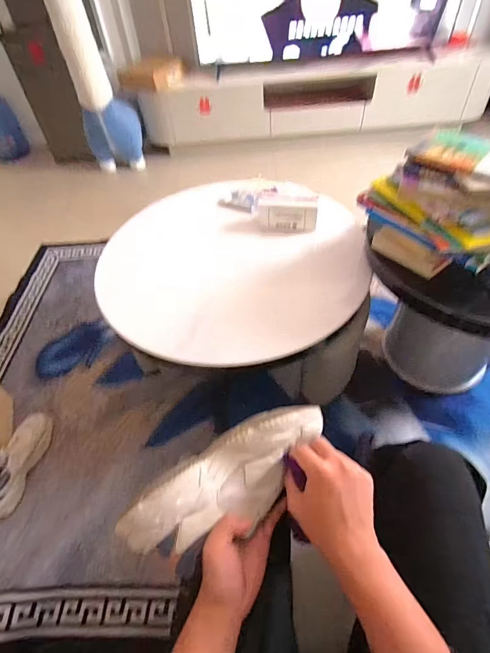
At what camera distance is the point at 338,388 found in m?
1.17

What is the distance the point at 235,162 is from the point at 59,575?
7.697ft

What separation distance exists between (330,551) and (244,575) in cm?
11.6

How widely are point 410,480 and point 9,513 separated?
1.04 meters

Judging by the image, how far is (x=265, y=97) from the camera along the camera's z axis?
2.15 metres

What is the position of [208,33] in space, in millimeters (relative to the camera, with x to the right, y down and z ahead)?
(-200, -1611, 2013)

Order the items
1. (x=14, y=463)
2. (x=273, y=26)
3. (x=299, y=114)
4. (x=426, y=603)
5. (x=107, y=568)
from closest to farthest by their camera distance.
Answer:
(x=426, y=603)
(x=107, y=568)
(x=14, y=463)
(x=273, y=26)
(x=299, y=114)

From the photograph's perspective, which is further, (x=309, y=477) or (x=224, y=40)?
(x=224, y=40)

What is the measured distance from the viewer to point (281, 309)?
3.295 feet

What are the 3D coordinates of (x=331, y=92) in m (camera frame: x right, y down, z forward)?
(0.512, -1.382, 2.164)

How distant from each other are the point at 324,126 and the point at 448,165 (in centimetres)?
184.0

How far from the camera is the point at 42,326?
1514mm

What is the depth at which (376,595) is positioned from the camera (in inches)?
14.03

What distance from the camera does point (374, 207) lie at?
864 mm

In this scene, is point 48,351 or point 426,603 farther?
point 48,351

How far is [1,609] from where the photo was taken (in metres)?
0.83

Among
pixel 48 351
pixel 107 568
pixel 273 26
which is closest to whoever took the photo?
pixel 107 568

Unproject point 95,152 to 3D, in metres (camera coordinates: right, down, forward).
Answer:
(-0.905, -1.052, 2.211)

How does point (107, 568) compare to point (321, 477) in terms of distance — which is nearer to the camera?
point (321, 477)

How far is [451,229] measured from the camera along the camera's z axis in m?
0.70

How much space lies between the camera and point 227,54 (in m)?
2.08

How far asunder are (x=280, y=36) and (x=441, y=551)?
2.40 m

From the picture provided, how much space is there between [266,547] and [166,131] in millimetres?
2393
